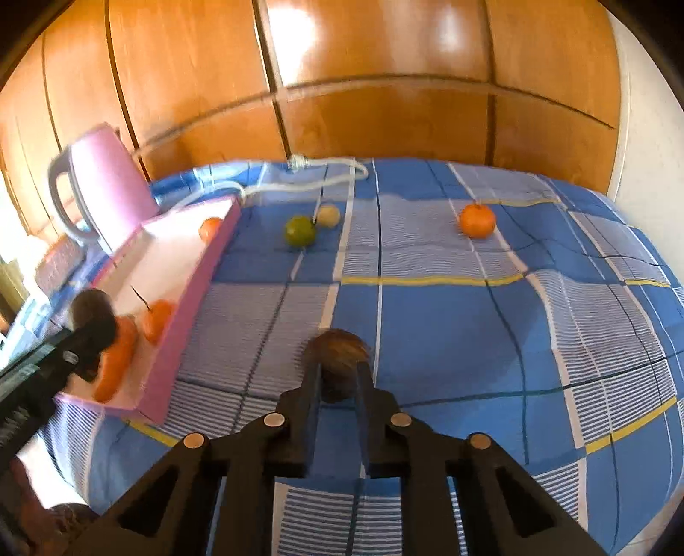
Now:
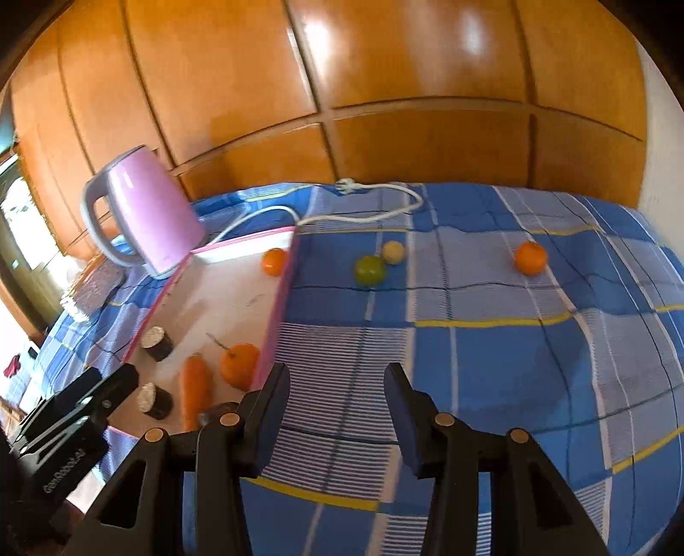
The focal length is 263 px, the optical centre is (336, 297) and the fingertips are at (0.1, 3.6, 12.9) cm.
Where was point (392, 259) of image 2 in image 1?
[326, 223]
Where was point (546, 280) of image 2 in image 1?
[495, 244]
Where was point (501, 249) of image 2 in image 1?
[446, 214]
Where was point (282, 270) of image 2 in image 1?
[216, 236]
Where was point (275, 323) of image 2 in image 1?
[201, 282]
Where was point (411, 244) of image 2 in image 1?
[350, 210]
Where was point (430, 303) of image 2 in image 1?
[360, 262]
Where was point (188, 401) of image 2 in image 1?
[111, 360]
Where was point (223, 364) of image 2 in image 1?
[142, 318]
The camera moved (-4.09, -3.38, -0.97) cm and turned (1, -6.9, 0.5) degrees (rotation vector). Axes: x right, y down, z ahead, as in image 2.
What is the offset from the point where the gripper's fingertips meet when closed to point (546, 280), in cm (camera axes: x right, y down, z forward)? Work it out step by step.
Same point in image 1: (495, 244)
Lens distortion: too large to triangulate
Estimated depth ≈ 22.1 cm
Right of the camera ≈ 23.3 cm
Down from the camera ≈ -1.9 cm
From the fingertips = (right, down, depth) - fingertips = (23.3, -1.9, 22.1) - (0.1, 3.6, 12.9) = (23.2, -5.5, 9.2) cm
Between the fingers? no
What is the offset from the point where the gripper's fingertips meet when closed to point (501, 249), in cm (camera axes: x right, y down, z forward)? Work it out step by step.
Same point in image 1: (446, 214)
Lens distortion: large, but it has little effect on this depth
Without the rotation = (446, 214) rotated by (-1, 6.9, -0.5) degrees = (484, 213)
Disparity in y = 213 - 249 = -36 px
Pixels from centre = 213 - 297 = -84 px
Depth = (focal length * move down - pixels from centre * move ahead) / disparity = (263 * (-3.38) - (-84) * (-0.97)) / (-36) = (-888.94 - 81.48) / (-36) = -970.42 / (-36) = 27.0 cm
Right of the camera ≈ 20.1 cm
Down from the camera ≈ -5.9 cm
From the fingertips = (right, down, depth) - fingertips = (20.1, -5.9, 27.0) - (0.1, 3.6, 12.9) = (20.0, -9.5, 14.1) cm
Between the fingers? no
